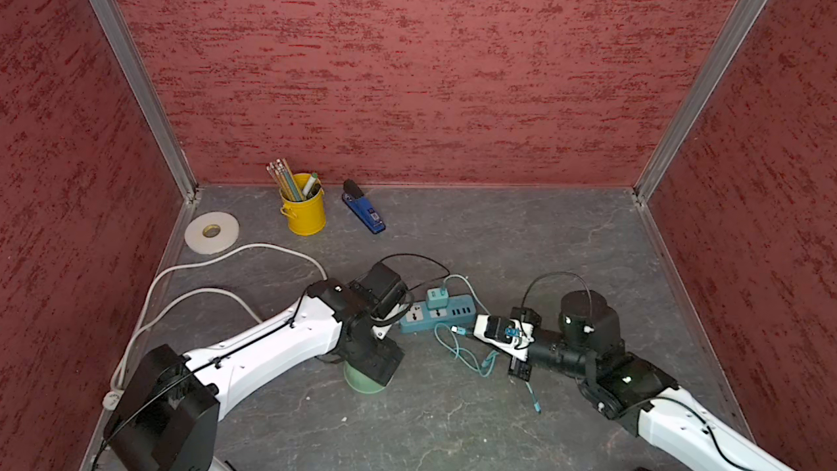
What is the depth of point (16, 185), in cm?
70.1
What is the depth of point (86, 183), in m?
0.861
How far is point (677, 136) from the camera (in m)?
1.118
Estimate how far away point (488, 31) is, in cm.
93.4
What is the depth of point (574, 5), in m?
0.896
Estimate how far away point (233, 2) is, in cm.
89.2
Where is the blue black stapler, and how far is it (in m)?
(352, 195), 1.176 m
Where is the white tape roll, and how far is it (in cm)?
(207, 232), 113.1 cm
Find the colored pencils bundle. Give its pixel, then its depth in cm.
(279, 168), 102.3 cm
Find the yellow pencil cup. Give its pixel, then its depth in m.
(306, 216), 1.077 m
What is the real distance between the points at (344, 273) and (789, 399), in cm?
84.7
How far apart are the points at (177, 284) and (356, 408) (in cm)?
49.3
